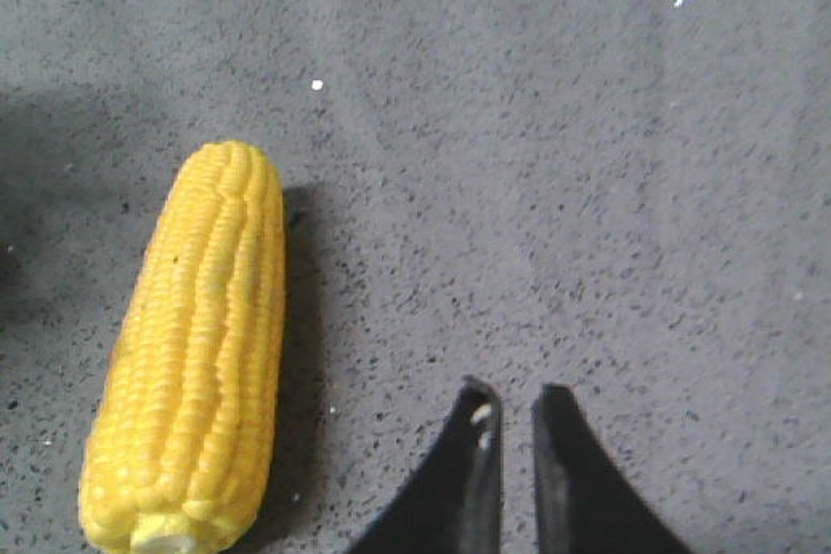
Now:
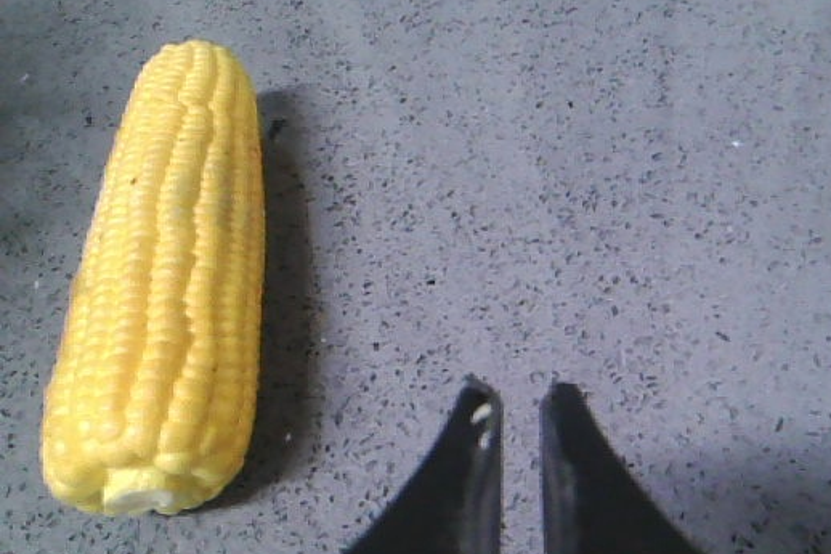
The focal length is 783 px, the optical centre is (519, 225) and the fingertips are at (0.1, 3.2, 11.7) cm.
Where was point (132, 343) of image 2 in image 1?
[169, 400]
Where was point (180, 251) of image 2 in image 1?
[214, 321]
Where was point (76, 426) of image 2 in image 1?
[115, 472]
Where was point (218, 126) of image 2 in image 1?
[251, 214]
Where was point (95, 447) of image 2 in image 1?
[131, 491]
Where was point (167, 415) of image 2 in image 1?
[197, 465]
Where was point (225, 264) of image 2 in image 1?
[251, 335]
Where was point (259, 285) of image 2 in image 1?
[278, 356]
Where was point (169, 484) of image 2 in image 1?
[192, 530]
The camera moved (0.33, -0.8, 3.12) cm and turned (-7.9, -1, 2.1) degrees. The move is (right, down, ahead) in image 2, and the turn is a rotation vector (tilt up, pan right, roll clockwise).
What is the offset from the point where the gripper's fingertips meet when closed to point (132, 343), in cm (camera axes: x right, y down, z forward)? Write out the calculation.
In image 1: (169, 400)
Lens distortion: small
Without the rotation = (169, 400) rotated by (7.9, 1, -2.1) degrees = (197, 300)
Parallax in x = 197 - 132 = 65 px
Pixels from centre = 197 - 519 = -322 px
Depth = (focal length × move right - pixels from centre × move ahead) / parallax = (783 × 0.33 - (-322) × 3.12) / 65 = (258.39 - (-1004.64)) / 65 = 1263.03 / 65 = 19.4 cm
Right of the camera = (x - centre x) × depth / focal length = (132 - 519) × 19.4 / 783 = -9.6 cm
Down from the camera = (y - centre y) × depth / focal length = (343 - 225) × 19.4 / 783 = 2.9 cm
Offset = (right, down, depth) - fingertips = (-9.6, 2.9, 19.4) - (0.1, 3.2, 11.7) = (-9.7, -0.3, 7.7) cm
Between the fingers? no
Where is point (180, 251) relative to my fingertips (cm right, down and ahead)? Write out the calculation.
In image 1: (214, 321)
Lens distortion: small
Without the rotation = (214, 321) rotated by (7.9, 1, -2.1) degrees = (234, 223)
Parallax in x = 234 - 180 = 54 px
Pixels from centre = 234 - 519 = -285 px
Depth = (focal length × move right - pixels from centre × move ahead) / parallax = (783 × 0.33 - (-285) × 3.12) / 54 = (258.39 - (-889.2)) / 54 = 1147.59 / 54 = 21.3 cm
Right of the camera = (x - centre x) × depth / focal length = (180 - 519) × 21.3 / 783 = -9.2 cm
Down from the camera = (y - centre y) × depth / focal length = (251 - 225) × 21.3 / 783 = 0.7 cm
Offset = (right, down, depth) - fingertips = (-9.2, 0.7, 21.3) - (0.1, 3.2, 11.7) = (-9.3, -2.5, 9.6) cm
Between the fingers? no
